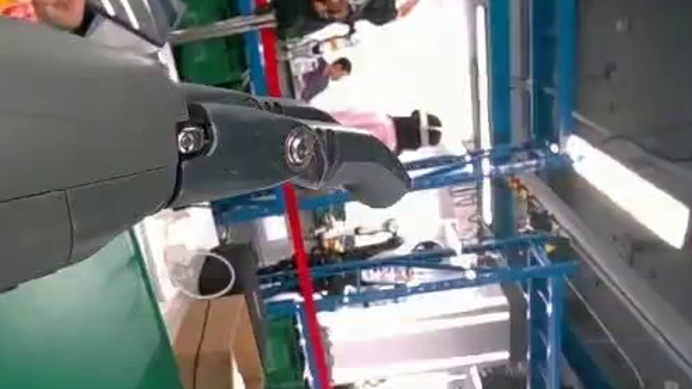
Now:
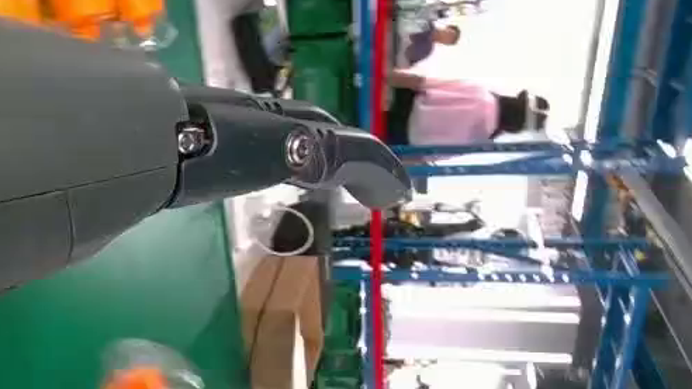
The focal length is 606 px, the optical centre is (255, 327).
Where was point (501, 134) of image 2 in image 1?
[402, 153]
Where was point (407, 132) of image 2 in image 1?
hidden
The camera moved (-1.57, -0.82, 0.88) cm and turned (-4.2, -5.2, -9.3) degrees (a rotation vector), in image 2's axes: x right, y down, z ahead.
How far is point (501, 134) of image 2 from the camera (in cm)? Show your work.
Match in image 1: (402, 153)
Lens distortion: small
Corrected for the turn = (402, 153) rotated by (4.2, 5.2, 9.3) degrees = (497, 130)
Parallax in x = 497 - 501 = -4 px, too small to triangulate
Estimated depth ≈ 258.5 cm
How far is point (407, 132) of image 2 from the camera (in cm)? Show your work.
Match in image 1: hidden, so can't triangulate
Estimated depth ≈ 263.8 cm
